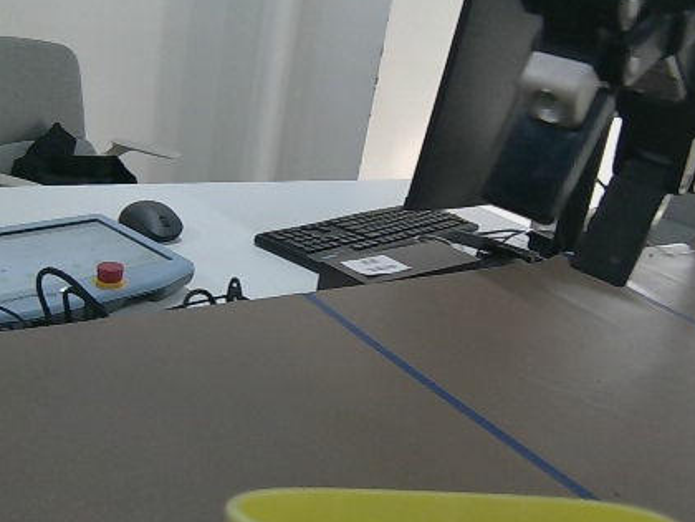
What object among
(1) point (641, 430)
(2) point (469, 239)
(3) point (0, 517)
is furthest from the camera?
(2) point (469, 239)

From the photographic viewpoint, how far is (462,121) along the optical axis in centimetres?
89.3

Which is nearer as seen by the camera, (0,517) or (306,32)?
(0,517)

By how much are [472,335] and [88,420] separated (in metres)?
0.35

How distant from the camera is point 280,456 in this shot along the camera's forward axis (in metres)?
0.48

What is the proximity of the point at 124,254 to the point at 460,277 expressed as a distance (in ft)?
1.32

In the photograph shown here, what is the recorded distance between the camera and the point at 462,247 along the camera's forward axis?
3.870 feet

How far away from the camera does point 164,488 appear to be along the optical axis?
433 mm

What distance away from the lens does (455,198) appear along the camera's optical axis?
37.66 inches

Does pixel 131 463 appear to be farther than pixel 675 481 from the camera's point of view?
No

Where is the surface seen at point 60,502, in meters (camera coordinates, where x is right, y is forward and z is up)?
(-0.151, 0.408, -0.127)

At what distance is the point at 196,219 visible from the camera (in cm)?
119.4

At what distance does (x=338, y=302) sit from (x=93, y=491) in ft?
1.12

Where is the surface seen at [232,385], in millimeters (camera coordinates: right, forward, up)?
(-82, 549, -88)

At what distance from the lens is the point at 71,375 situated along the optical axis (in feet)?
1.73

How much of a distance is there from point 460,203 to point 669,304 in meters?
0.28

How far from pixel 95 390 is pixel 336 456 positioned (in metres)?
0.17

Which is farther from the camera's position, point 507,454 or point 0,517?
point 507,454

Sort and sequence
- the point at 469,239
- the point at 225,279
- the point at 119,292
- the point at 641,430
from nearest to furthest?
the point at 641,430, the point at 119,292, the point at 225,279, the point at 469,239

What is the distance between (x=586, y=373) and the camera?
2.184ft

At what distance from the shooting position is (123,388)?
52.4 centimetres

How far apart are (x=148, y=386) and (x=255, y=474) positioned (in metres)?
0.12

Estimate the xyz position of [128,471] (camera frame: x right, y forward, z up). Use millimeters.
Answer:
(-125, 441, -120)
